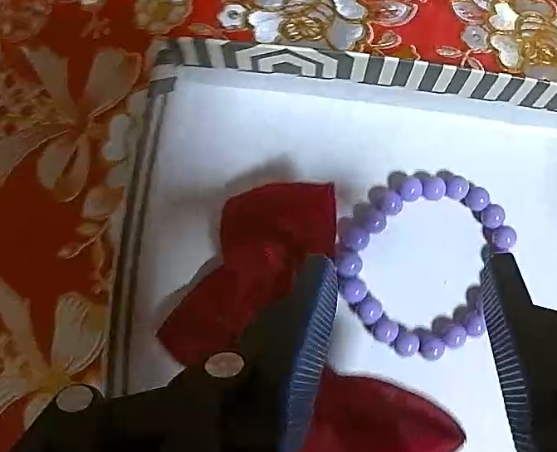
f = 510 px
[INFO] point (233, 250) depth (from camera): 6.7 inches.
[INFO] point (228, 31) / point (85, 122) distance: 2.8 inches.
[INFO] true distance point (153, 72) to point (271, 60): 1.6 inches.
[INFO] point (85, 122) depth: 7.9 inches.
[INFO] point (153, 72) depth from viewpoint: 6.4 inches.
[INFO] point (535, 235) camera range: 7.2 inches.
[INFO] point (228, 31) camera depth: 8.1 inches.
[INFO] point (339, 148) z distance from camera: 7.5 inches.
